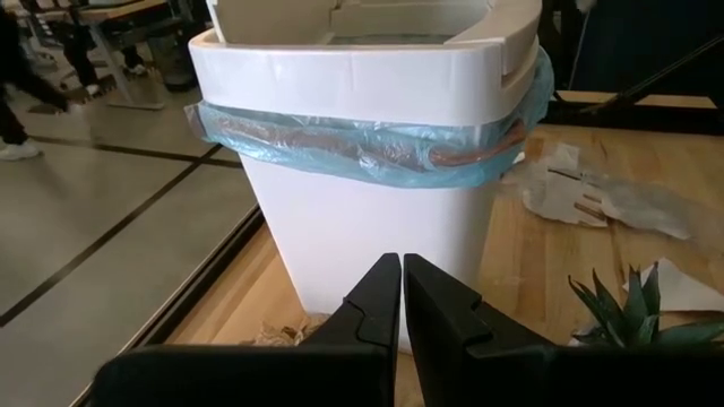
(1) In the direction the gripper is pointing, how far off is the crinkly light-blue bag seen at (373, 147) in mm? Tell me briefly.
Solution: Approximately 107 mm.
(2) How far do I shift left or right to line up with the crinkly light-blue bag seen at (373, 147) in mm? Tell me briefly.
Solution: Estimate: 5 mm left.
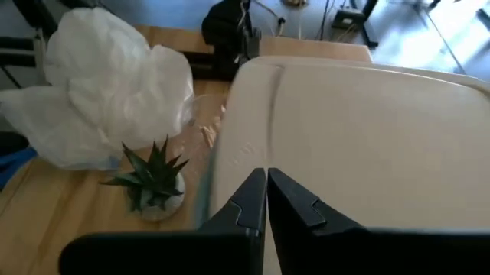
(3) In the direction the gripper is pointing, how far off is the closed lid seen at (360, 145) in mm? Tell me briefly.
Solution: Approximately 61 mm.
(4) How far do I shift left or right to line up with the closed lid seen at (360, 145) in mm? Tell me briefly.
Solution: Estimate: 68 mm right.
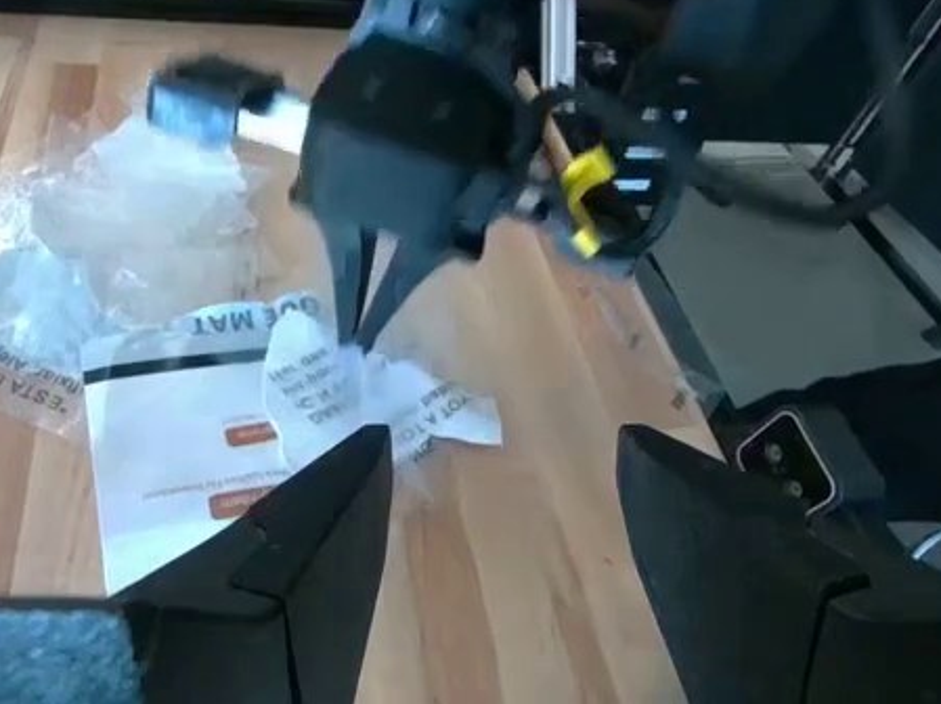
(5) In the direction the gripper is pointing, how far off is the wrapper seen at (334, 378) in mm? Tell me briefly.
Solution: Approximately 204 mm.
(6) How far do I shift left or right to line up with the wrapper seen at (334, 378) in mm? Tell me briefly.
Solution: Estimate: 61 mm left.
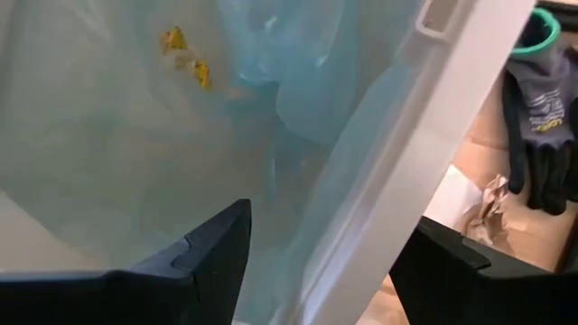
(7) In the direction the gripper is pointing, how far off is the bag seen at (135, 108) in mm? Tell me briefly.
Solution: Approximately 126 mm.
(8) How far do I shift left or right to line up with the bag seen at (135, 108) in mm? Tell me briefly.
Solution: Estimate: 127 mm left.
